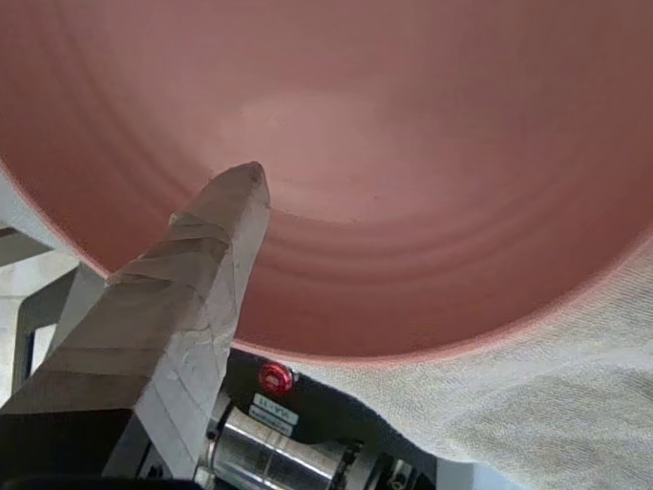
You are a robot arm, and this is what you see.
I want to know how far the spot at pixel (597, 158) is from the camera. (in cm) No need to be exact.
The camera is 14 centimeters from the spot at pixel (597, 158).
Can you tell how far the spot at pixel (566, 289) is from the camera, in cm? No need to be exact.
14 centimeters from the camera.
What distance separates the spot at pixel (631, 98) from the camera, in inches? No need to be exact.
I'd estimate 5 inches.
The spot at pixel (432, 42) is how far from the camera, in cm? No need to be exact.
15 centimeters, roughly.
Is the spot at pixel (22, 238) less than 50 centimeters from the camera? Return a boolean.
true
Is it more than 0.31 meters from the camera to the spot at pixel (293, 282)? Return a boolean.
false
